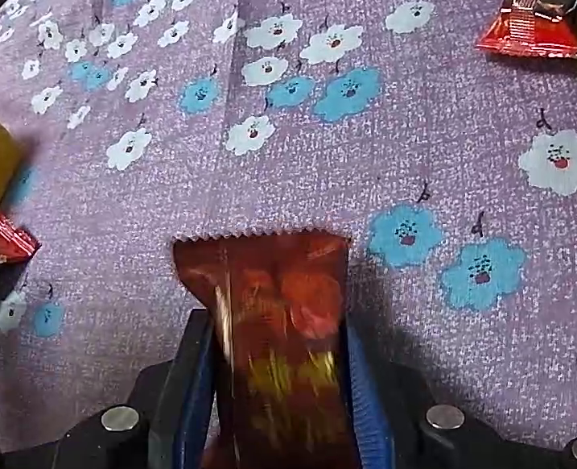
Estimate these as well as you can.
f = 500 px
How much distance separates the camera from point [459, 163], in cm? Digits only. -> 14.4
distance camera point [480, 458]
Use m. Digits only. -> 0.068
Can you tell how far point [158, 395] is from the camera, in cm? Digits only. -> 8.8
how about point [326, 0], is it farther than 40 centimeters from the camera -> No.
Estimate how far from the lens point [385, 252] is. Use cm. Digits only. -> 14.3
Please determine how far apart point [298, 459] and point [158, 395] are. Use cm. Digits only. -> 3.1
